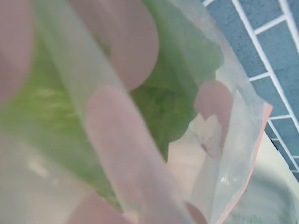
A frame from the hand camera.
Depth of the surface at (236, 14) from the viewer, in meters? Digits only.
Answer:
0.198
i need the depth for the surface at (225, 34)
Answer in meters. Digits only.
Answer:
0.220
Of the surface at (291, 56) and the surface at (281, 91), which lies nearer to the camera?
Answer:
surface at (291, 56)
Tell me if the surface at (281, 6) is farther away than the surface at (271, 136). Write 1 for yes and 0 for no.
Answer:
0
Work out how far the surface at (259, 7) is from the camera's viewpoint. Answer in meters. Digits only.
Answer:
0.180
